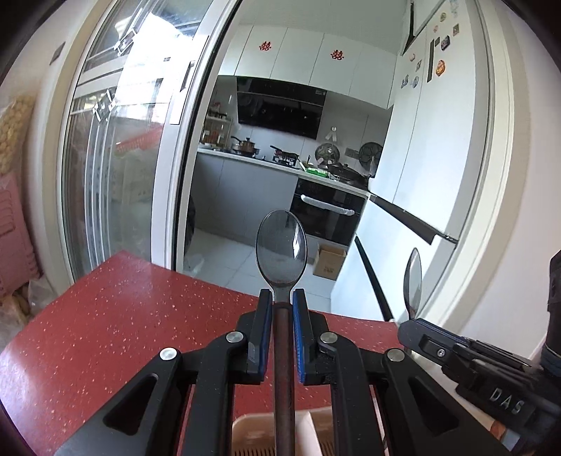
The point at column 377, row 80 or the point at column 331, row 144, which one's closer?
The point at column 377, row 80.
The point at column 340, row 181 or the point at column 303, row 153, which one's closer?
The point at column 340, row 181.
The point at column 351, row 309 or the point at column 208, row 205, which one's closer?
The point at column 351, row 309.
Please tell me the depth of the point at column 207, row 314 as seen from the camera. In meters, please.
About 0.37 metres.
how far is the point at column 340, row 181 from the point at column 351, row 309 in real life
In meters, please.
About 1.15 metres.
